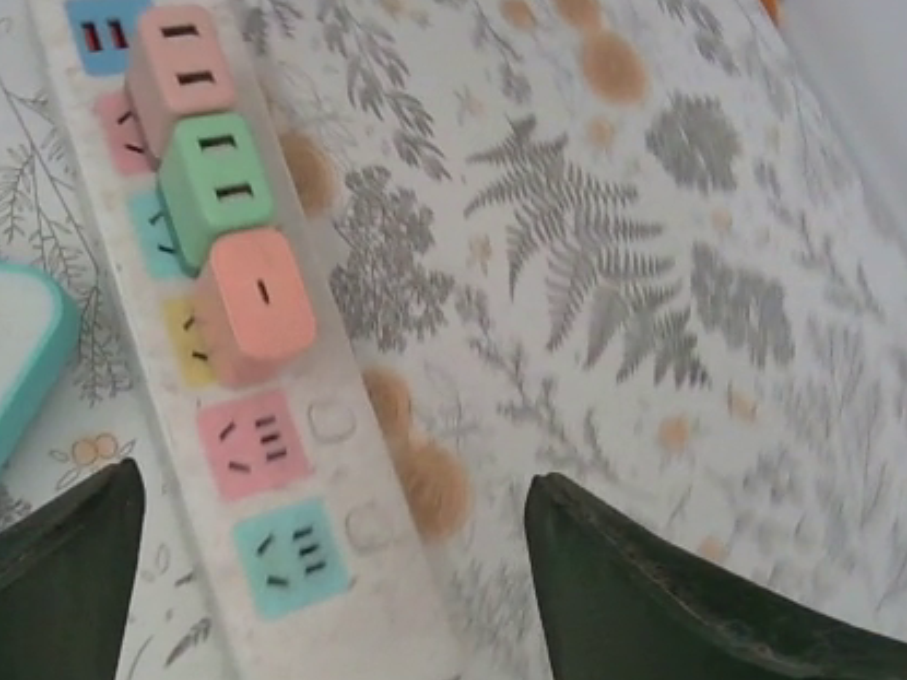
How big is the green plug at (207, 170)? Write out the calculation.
Real size ≈ 4.1 cm
Edges: (191, 119), (228, 233)
Apparent size = √((228 − 191)² + (233 − 119)²) = 120 px
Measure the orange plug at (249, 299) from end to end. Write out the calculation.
Real size ≈ 4.7 cm
Edges: (229, 234), (273, 373)
Apparent size = √((273 − 229)² + (373 − 234)²) = 146 px
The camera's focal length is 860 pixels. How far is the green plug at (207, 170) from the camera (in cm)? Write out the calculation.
Distance = focal length × real size / apparent size = 860 × 4.1 / 120 = 29.4 cm
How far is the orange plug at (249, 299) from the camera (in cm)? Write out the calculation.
Distance = focal length × real size / apparent size = 860 × 4.7 / 146 = 27.7 cm
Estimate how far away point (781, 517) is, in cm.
40.8
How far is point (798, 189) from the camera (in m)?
0.467
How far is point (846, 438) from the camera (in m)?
0.433
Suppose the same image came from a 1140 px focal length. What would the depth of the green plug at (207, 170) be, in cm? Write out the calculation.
Distance = focal length × real size / apparent size = 1140 × 4.1 / 120 = 39.0 cm
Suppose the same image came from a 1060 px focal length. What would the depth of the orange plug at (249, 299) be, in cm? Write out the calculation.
Distance = focal length × real size / apparent size = 1060 × 4.7 / 146 = 34.1 cm
